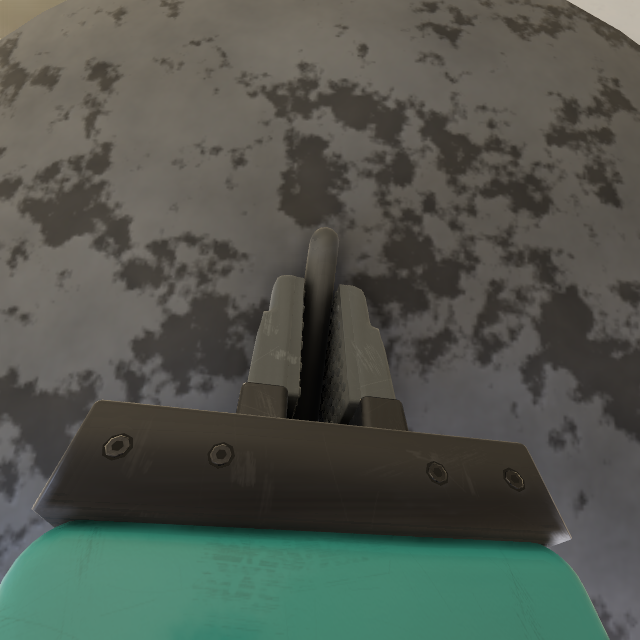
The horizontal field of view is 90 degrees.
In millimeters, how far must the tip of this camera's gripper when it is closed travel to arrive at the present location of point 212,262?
66

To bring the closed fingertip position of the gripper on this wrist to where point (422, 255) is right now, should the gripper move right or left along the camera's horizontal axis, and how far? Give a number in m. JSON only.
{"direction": "right", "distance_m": 0.056}

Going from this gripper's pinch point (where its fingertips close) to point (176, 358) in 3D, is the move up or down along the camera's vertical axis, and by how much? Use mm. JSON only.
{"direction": "down", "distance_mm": 20}

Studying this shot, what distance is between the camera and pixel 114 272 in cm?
16.2

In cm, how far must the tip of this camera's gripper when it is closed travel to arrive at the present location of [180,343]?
6.9

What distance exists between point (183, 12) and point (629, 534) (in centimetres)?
37.8

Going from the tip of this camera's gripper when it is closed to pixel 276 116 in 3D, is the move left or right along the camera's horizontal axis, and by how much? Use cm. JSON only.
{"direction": "left", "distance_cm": 2.2}

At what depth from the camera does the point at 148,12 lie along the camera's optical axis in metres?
0.207

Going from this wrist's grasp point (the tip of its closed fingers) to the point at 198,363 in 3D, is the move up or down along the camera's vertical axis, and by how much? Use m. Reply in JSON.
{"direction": "down", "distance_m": 0.022}

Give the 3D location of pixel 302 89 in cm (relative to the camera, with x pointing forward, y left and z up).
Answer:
(18.4, 1.0, 13.4)

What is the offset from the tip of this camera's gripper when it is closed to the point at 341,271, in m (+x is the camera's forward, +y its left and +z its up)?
(0.028, -0.014, 0.023)

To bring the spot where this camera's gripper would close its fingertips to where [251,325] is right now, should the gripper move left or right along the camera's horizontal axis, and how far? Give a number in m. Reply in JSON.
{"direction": "left", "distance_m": 0.030}

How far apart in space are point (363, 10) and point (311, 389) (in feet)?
0.793

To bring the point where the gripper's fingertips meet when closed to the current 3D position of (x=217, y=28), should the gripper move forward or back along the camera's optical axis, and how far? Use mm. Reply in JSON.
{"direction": "forward", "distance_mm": 66}

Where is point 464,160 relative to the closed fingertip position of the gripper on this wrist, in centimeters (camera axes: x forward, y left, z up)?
(4.3, -8.3, 8.7)

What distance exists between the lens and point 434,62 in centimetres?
18.9

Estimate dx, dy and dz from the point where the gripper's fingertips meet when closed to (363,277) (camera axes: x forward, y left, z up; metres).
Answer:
(0.027, -0.025, 0.020)

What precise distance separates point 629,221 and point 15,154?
13.53 inches

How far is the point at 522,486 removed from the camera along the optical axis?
0.218ft

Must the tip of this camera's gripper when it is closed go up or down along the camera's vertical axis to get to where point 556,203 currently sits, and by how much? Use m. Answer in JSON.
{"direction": "up", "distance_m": 0.062}
